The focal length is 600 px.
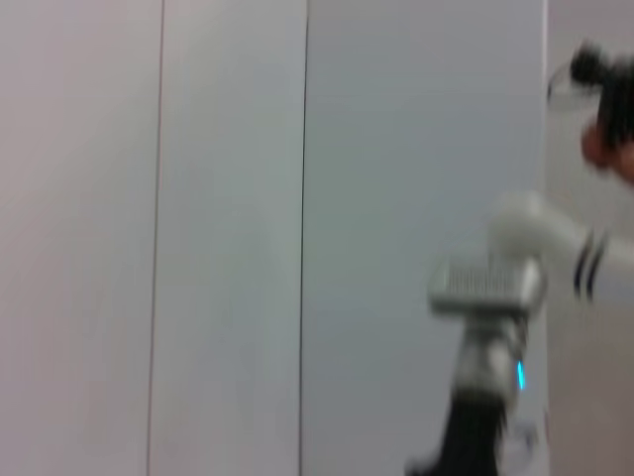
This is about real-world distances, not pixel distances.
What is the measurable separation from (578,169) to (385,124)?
1130 mm

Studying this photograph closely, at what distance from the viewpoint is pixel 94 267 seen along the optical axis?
2.009 ft

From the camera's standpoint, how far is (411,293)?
1.001 meters

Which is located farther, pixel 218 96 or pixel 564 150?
pixel 564 150

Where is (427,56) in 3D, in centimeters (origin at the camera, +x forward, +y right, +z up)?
(102.4, 19.7, 31.2)

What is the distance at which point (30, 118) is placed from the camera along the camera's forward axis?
54.9cm

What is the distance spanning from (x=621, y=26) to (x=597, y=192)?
537 millimetres

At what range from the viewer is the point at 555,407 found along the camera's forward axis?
5.742 ft

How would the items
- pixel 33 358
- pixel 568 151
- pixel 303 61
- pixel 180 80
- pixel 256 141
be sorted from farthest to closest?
pixel 568 151, pixel 303 61, pixel 256 141, pixel 180 80, pixel 33 358

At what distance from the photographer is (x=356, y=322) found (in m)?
1.027

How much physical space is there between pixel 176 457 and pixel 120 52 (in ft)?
1.531

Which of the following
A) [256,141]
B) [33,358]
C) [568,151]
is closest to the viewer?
[33,358]

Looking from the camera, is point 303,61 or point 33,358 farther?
point 303,61

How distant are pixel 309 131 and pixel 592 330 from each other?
114.4cm

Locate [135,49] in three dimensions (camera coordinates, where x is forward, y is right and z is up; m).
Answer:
(0.682, -0.196, 0.215)

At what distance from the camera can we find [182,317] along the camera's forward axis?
741 millimetres

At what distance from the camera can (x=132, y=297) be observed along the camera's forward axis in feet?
2.165

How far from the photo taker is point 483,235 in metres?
0.971

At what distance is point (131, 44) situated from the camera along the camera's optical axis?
2.221ft

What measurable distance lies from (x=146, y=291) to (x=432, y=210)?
0.514 m

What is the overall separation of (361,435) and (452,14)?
71.6cm

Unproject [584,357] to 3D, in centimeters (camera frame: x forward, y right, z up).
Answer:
(174.5, 78.6, -33.4)

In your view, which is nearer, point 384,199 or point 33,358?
point 33,358
